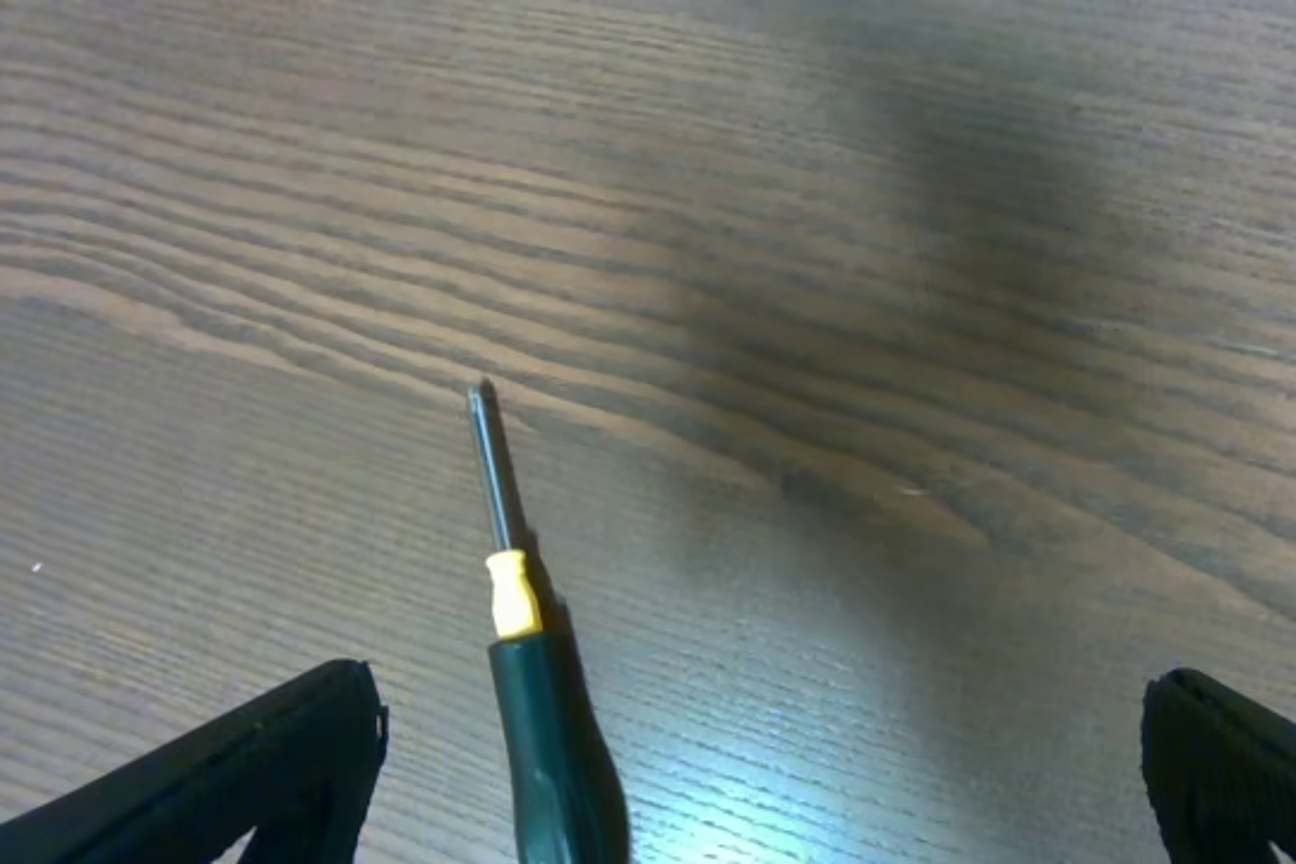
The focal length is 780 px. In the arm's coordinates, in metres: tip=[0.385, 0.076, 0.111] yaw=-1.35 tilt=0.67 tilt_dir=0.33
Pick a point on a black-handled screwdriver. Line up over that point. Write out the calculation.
Black-handled screwdriver: at (570, 802)
Going straight down, the gripper lands at: (796, 648)
Error right in the picture ≈ -0.056 m
Error up in the picture ≈ -0.039 m
Picture right, in the arm's axes = (cos(yaw), sin(yaw)) = (cos(-1.35), sin(-1.35)) = (0.219, -0.976)
Picture up, in the arm's axes = (-sin(yaw), cos(yaw)) = (0.976, 0.219)
Move = error right × picture right + error up × picture up = -0.056 × (0.219, -0.976) + (-0.039) × (0.976, 0.219) = (-0.050, 0.046) m
Goal = tip + move = (0.385, 0.076) + (-0.050, 0.046) = (0.335, 0.122) m
Length of the move = √((-0.050)² + 0.046²) = 0.068 m
Lined up before moving (within 0.02 m)? 0.068 ≥ 0.02, so no
